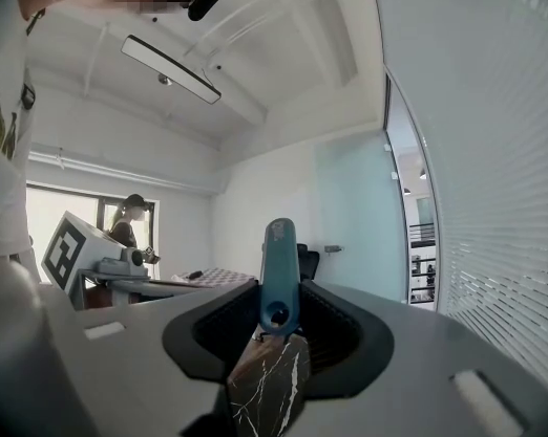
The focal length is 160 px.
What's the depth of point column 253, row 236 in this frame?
around 2500 mm

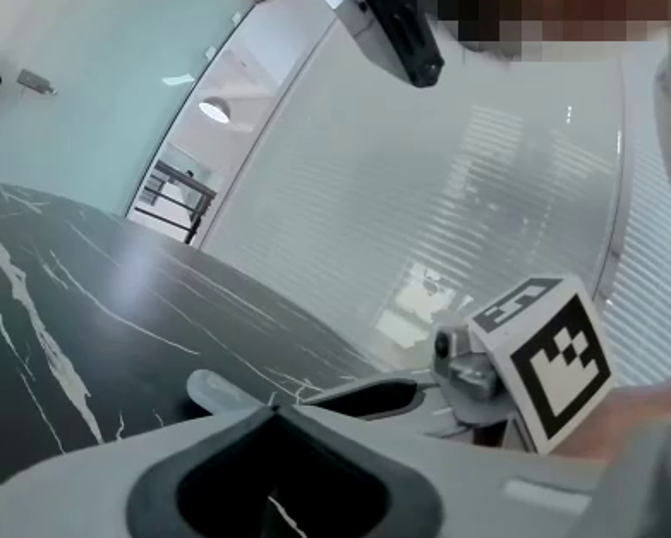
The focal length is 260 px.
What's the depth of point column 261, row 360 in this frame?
around 263 mm

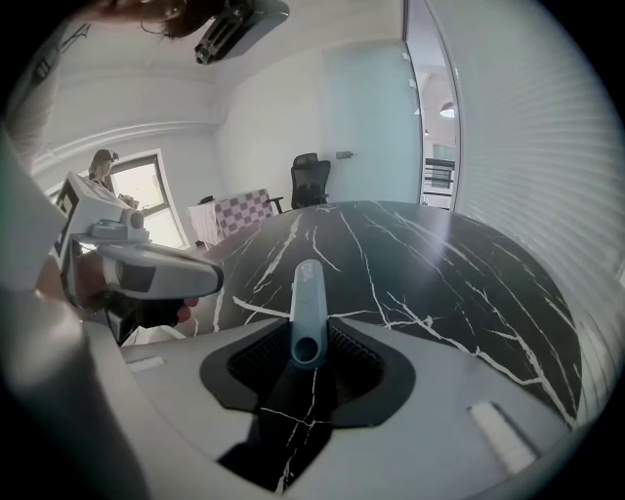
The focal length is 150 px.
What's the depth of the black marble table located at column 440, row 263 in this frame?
around 189 mm

